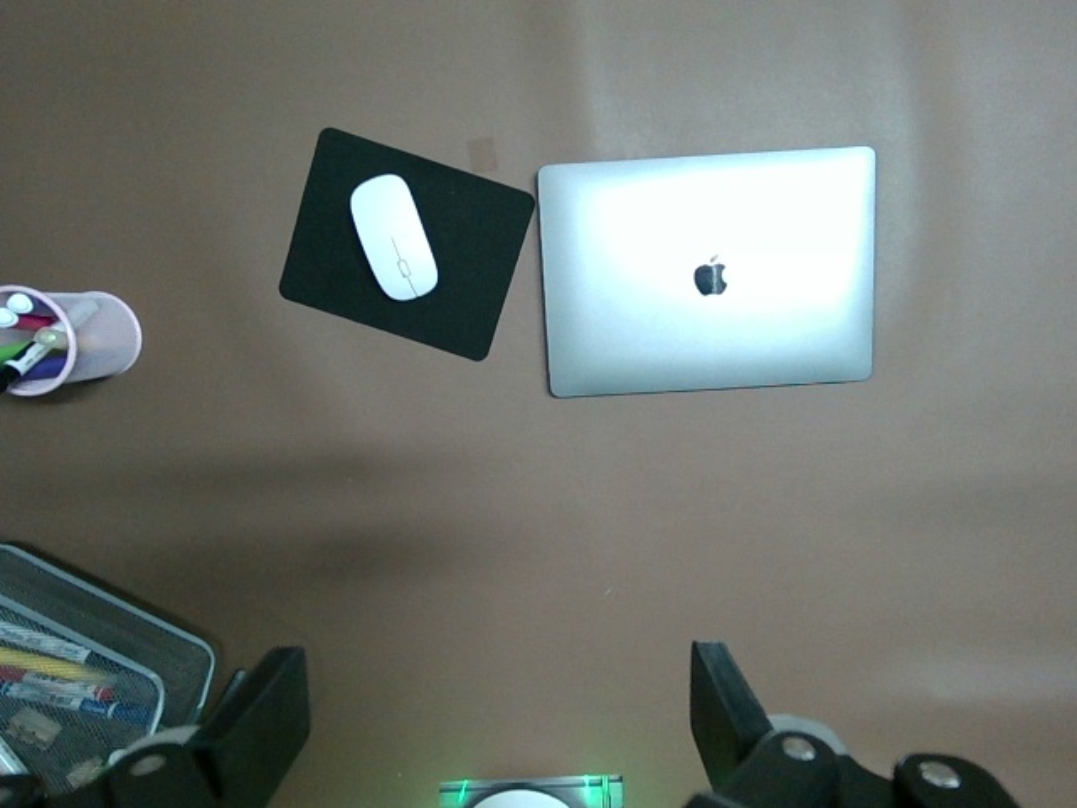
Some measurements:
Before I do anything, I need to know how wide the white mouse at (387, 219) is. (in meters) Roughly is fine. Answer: 0.06 meters.
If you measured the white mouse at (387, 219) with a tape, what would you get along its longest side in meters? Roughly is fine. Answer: 0.11 meters.
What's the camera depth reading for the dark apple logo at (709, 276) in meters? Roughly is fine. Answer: 0.60 meters.
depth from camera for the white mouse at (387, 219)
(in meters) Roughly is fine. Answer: 0.58 meters.
